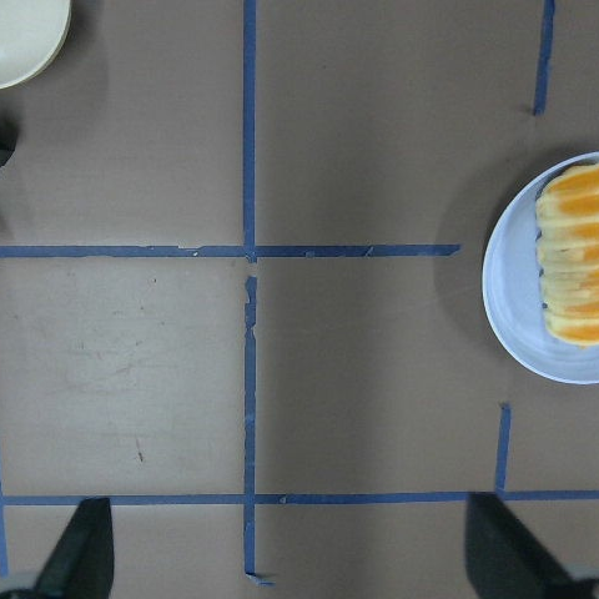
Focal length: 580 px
### Compute the lateral displacement of the bread from the center of the fingertips. In centimeters, please.
Right: 25.6 cm

### Determine the vertical component, in the gripper camera image, of the bread's offset from the gripper's pointing line. In centimeters, please.
Up: 9.7 cm

### How far should the end effector advance along its axis to be level with the bread, in centimeters?
31.7 cm

